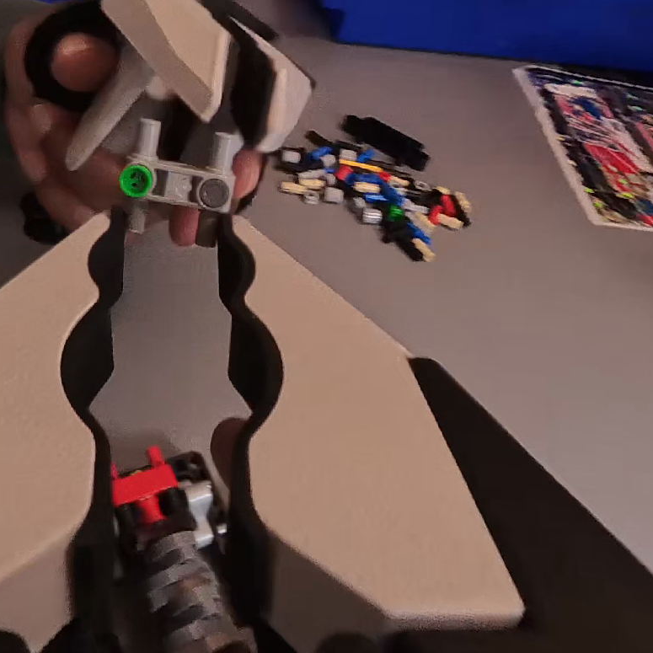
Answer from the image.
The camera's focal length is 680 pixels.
Taking depth into account, the spot at x=206, y=136 and the spot at x=309, y=311 are 0.101m apart.
Out of the spot at x=152, y=236 and the spot at x=309, y=311, closest to the camera is the spot at x=309, y=311.
From the viewpoint of this photo, the spot at x=628, y=430 is 0.328m away.
In this photo, of the spot at x=73, y=157 and the spot at x=35, y=617, the one closer to the camera is the spot at x=35, y=617.
The photo places the spot at x=206, y=136 at a depth of 0.185m.
In camera coordinates, the spot at x=317, y=225 has a depth of 0.357m.
